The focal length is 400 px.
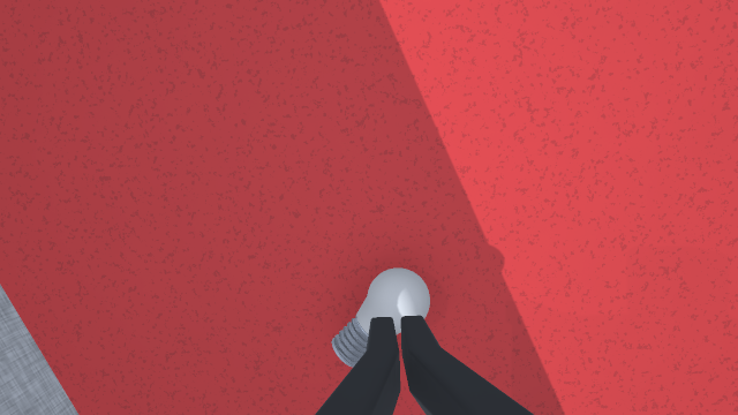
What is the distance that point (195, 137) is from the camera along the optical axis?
0.918ft

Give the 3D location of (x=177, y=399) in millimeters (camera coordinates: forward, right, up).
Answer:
(308, -148, -148)

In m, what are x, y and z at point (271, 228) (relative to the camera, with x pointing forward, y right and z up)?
(0.287, -0.070, -0.015)

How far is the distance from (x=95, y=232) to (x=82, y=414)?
0.484 ft

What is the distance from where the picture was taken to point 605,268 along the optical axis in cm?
28.1

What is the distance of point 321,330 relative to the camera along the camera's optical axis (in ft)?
0.970

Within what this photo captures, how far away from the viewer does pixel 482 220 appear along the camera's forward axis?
280 mm

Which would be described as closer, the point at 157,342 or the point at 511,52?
the point at 511,52

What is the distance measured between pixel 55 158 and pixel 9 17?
0.098 metres

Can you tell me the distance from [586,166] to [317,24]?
0.205 meters

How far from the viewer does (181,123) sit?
27.9 centimetres

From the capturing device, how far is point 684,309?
0.928ft

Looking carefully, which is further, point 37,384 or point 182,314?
point 37,384

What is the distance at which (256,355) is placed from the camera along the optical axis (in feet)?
0.986

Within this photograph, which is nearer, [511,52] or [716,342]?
[511,52]

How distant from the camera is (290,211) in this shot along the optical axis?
284 mm

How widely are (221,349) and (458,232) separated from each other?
7.74 inches
